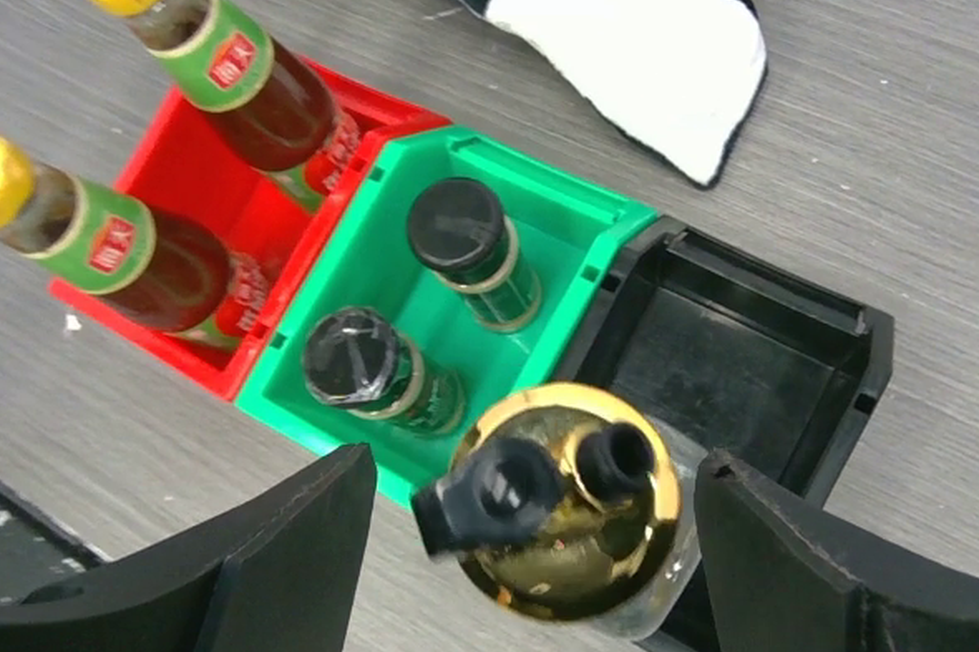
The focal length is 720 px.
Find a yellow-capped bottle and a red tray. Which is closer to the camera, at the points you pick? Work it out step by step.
Yellow-capped bottle: pixel (123, 249), depth ~ 27.1 cm
Red tray: pixel (186, 175), depth ~ 38.0 cm
Compare the depths: 27.1 < 38.0
Closer to the camera: yellow-capped bottle
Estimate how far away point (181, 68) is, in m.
0.27
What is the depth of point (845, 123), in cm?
38.0
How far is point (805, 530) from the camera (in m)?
0.10
